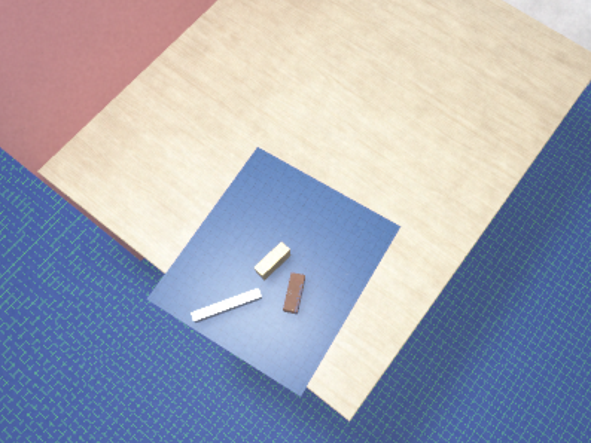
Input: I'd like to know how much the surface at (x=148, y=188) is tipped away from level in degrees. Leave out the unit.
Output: 0
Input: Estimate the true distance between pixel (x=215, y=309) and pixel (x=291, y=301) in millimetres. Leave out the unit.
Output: 162
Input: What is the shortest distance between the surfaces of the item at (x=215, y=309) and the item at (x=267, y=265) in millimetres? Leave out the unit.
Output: 24
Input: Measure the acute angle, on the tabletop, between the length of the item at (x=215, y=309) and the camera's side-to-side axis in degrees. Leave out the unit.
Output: 20
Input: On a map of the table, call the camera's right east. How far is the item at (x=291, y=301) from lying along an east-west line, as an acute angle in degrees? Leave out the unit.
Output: 78
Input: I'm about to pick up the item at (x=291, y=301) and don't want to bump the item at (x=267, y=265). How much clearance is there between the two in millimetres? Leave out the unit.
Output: 34
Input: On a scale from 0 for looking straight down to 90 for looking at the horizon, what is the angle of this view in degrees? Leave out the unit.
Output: 21
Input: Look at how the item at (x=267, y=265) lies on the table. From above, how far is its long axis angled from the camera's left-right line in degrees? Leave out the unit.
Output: 45
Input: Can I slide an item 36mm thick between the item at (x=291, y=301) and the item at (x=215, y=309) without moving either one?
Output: yes
